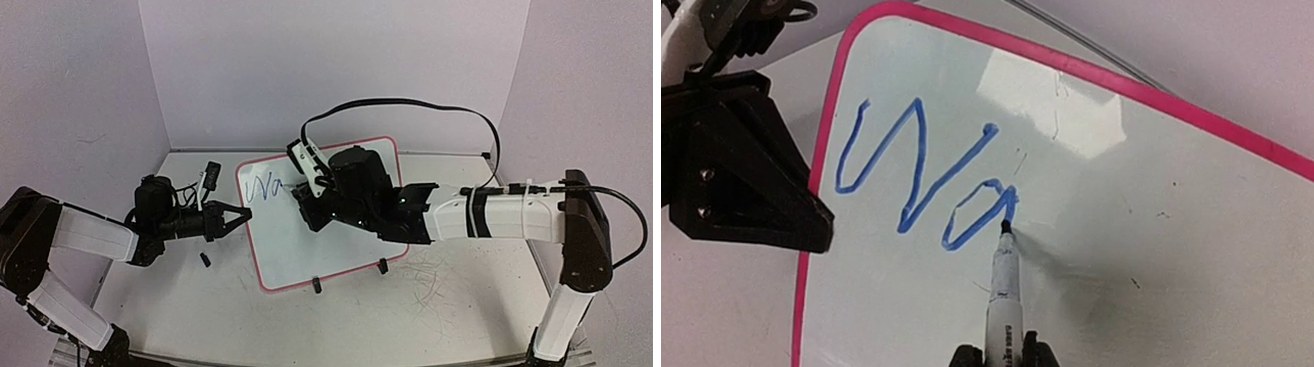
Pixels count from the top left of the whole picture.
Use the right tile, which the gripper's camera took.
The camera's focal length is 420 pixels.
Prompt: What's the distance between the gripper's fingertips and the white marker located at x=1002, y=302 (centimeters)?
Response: About 1.8 centimeters.

